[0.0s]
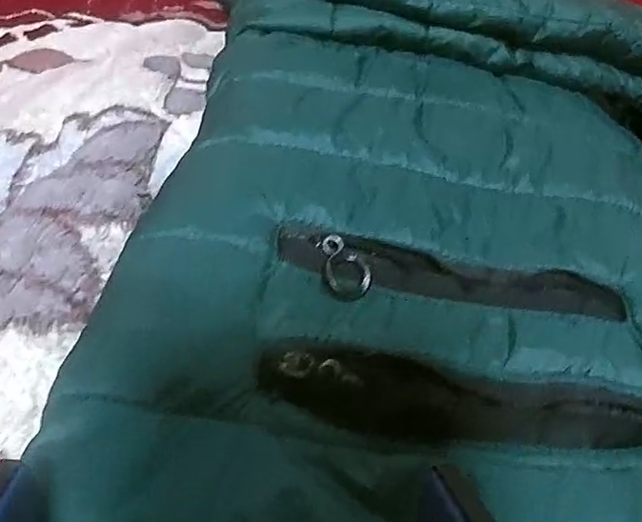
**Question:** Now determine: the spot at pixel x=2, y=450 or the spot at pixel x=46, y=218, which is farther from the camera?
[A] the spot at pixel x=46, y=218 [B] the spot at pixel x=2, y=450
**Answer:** A

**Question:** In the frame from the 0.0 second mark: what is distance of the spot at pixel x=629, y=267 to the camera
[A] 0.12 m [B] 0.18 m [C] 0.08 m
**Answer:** B

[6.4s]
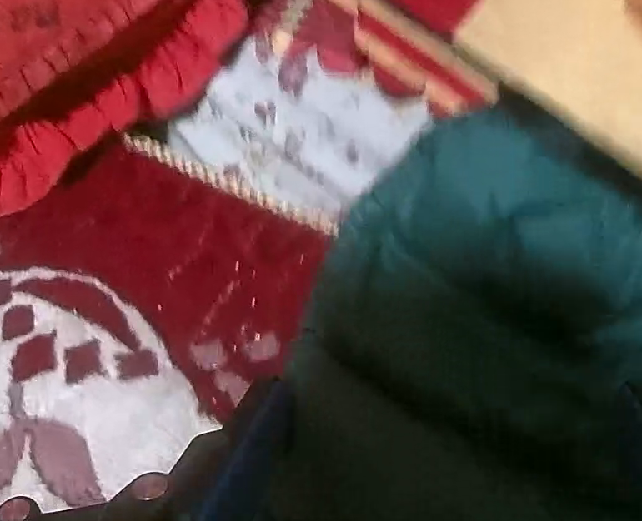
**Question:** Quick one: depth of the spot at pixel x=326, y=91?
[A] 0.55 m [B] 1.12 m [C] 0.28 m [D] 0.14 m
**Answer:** C

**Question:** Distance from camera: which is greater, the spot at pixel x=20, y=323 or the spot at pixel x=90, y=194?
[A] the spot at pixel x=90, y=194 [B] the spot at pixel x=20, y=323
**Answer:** A

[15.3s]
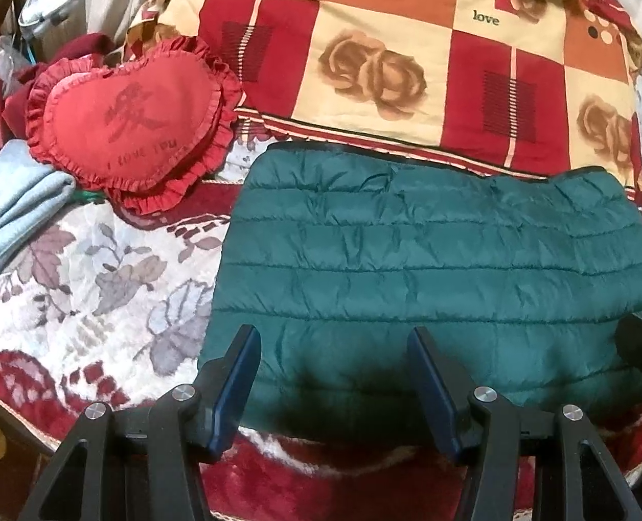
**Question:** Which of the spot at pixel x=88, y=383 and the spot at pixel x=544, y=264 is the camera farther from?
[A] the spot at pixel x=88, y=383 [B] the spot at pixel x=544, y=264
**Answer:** A

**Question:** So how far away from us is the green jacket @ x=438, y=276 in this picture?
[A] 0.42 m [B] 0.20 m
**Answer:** B

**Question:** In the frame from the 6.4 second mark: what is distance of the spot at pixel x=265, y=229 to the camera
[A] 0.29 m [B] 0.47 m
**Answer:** A

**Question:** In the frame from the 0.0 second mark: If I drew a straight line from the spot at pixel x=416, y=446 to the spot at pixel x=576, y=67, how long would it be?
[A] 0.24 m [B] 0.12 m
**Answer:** A

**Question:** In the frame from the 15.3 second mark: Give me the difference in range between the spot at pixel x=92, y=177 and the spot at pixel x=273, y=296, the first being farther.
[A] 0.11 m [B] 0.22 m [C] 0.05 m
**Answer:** B

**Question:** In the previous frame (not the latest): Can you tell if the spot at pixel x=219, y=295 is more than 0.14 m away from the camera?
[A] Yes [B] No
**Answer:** A

